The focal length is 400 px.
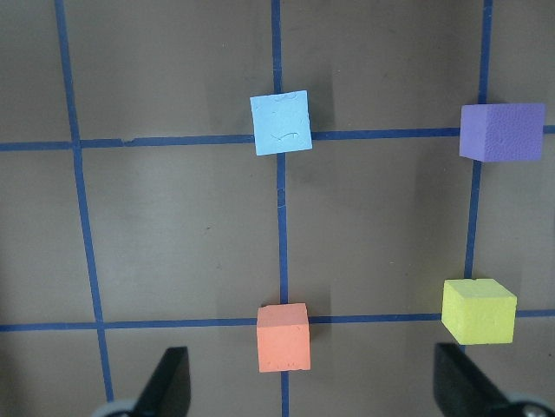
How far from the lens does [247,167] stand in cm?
48.5

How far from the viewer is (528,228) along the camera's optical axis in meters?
0.502

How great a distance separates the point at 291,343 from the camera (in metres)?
0.466

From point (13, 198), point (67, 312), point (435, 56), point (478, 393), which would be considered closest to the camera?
point (478, 393)

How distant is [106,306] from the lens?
1.720 ft

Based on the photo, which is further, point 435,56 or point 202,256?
point 202,256

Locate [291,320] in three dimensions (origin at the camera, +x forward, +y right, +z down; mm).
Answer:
(476, 11, 135)

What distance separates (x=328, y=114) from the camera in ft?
1.545

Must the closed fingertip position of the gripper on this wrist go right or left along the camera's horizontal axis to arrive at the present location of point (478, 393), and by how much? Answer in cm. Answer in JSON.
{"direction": "right", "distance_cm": 4.4}

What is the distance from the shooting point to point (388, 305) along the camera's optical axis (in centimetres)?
52.4

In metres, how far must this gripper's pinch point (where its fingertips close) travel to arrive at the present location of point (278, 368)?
0.341

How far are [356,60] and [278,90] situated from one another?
9.5cm

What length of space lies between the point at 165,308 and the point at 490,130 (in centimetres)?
43.9

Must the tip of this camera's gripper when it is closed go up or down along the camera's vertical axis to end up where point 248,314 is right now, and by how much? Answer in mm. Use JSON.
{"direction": "down", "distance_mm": 83}

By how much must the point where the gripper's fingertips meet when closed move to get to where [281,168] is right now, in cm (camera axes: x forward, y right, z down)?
(32.6, -1.2, -10.5)

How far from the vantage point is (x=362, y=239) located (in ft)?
1.655

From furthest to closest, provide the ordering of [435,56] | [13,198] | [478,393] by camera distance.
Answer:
[13,198]
[435,56]
[478,393]

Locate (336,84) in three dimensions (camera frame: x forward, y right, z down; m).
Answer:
(0.464, 0.063, -0.140)

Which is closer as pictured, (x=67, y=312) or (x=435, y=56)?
(x=435, y=56)

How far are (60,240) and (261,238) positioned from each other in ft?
0.833

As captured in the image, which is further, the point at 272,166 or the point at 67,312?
the point at 67,312

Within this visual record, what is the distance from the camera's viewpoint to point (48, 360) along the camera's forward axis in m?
0.541

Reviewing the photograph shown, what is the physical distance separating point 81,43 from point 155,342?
15.00 inches

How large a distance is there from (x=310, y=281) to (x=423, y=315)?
0.515 feet

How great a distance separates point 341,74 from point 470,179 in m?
0.202

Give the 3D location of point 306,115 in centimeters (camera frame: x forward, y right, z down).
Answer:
(41.5, 2.5, -9.3)

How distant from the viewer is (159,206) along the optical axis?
495mm
